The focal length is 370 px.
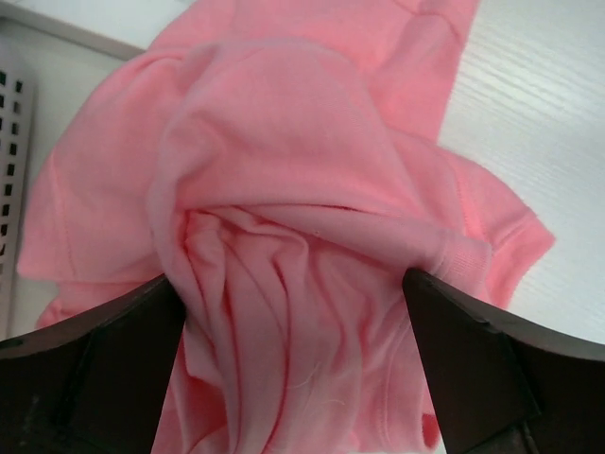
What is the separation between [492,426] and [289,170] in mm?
97

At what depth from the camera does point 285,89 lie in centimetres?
13.6

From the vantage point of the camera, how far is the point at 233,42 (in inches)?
5.72

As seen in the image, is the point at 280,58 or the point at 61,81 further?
the point at 61,81

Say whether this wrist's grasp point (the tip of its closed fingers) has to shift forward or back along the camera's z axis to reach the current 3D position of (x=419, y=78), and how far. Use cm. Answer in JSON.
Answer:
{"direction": "forward", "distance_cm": 2.2}

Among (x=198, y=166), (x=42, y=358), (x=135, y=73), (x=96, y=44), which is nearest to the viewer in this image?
(x=42, y=358)

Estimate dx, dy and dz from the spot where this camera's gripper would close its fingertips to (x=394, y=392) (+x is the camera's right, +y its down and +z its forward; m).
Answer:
(0.039, 0.047, 0.001)

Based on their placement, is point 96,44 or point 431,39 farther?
point 96,44

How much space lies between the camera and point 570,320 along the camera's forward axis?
0.193 metres

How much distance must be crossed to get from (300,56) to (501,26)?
4.71 inches

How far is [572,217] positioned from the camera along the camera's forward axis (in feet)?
0.622

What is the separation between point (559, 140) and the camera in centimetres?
18.8

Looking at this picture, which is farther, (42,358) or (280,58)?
(280,58)

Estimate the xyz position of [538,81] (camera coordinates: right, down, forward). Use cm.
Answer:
(12.0, -7.6, 18.7)

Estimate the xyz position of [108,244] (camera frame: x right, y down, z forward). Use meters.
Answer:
(-0.082, 0.006, 0.153)

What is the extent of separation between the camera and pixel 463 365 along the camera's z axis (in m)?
0.097

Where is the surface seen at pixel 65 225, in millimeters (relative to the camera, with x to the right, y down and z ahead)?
(-101, -2, 154)

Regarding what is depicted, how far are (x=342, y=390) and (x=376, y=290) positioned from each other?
0.041 m

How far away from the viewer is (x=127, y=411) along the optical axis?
0.095 metres

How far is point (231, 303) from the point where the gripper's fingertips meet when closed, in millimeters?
29

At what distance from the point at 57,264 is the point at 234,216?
8.3 cm

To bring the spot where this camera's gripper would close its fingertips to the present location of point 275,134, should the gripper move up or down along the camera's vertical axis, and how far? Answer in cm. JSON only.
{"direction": "up", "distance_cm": 5.4}

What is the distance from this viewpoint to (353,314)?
14.5 centimetres

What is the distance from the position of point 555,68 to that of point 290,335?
18.7cm

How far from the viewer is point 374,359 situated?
0.485 feet

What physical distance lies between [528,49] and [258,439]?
0.728 feet

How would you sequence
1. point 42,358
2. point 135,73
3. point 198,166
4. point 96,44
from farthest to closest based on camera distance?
point 96,44 > point 135,73 > point 198,166 > point 42,358
